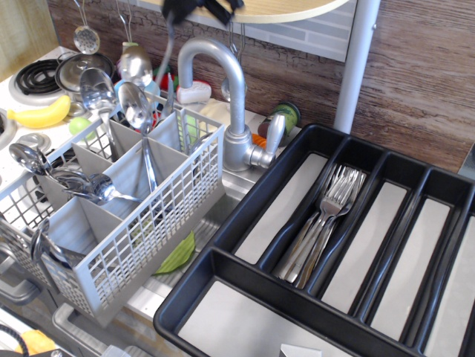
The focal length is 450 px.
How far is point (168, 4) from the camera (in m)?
0.434
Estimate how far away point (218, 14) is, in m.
0.424
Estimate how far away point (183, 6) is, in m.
0.426
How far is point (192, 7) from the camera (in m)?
0.421
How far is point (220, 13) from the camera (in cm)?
42.2
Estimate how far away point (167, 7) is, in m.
0.439
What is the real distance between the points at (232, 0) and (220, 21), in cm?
2.7
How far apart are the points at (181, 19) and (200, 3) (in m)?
0.033
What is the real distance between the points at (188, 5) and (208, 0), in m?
0.020
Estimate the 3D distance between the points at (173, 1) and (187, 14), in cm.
2.3
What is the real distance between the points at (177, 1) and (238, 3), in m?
0.079
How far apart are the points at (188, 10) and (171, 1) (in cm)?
2.2
